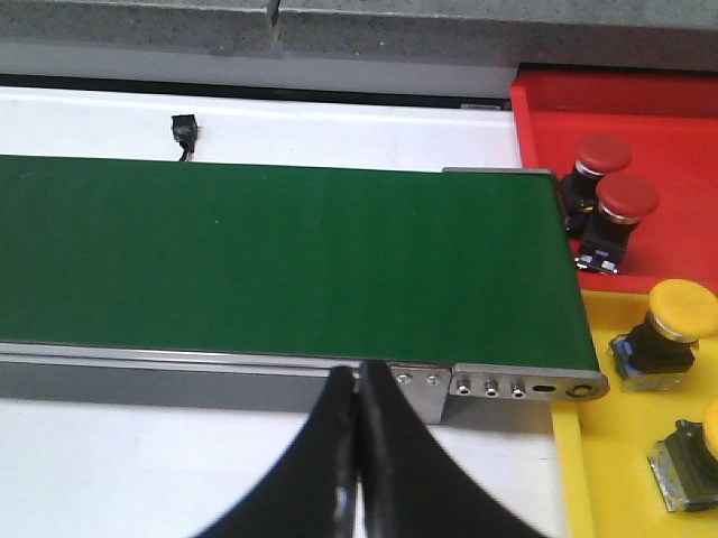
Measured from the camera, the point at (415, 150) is 503mm away.
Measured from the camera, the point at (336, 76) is 534mm away.
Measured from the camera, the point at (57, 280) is 325mm away.
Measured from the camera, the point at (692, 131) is 510mm away.
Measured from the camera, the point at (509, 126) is 524mm away.
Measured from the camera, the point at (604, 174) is 376mm away.
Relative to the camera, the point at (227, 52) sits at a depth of 511mm.
